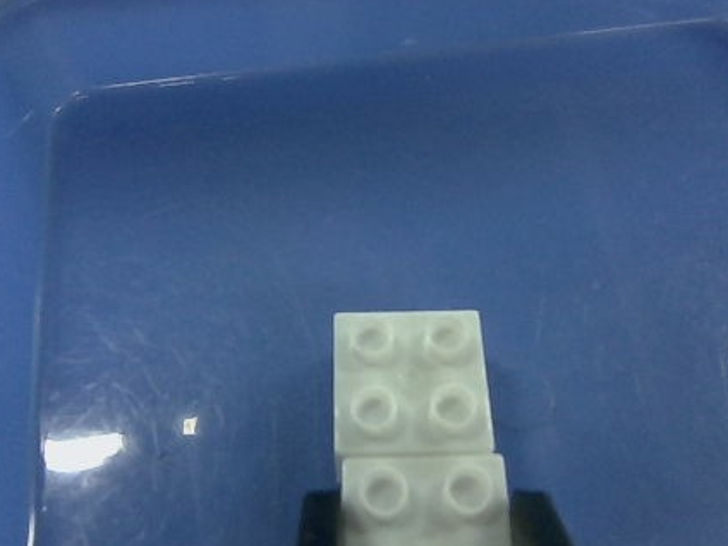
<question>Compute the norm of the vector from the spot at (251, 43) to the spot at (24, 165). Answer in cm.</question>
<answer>7.3</answer>
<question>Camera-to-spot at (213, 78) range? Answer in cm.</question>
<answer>24.0</answer>
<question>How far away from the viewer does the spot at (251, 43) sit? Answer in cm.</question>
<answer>23.6</answer>
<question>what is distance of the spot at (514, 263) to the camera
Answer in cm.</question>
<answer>20.7</answer>
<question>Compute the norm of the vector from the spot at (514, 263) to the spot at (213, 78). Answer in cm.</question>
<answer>10.7</answer>
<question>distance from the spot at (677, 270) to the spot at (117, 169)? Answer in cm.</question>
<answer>15.3</answer>
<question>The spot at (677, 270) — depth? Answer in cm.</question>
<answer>20.5</answer>
